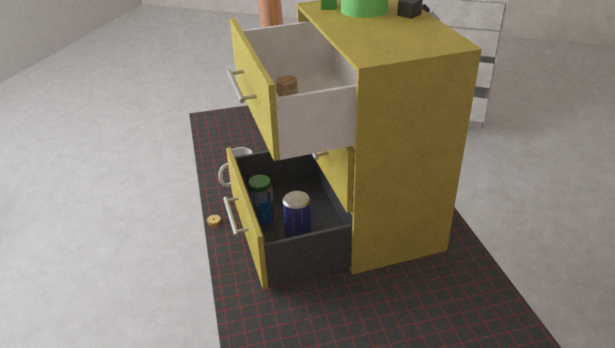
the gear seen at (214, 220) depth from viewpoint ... 1.37 m
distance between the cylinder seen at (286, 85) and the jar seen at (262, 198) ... 0.29 m
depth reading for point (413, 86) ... 0.98 m
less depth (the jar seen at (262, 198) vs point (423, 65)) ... Point (423, 65)
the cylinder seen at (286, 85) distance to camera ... 1.16 m
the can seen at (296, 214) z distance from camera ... 1.22 m
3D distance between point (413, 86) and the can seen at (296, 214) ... 0.42 m
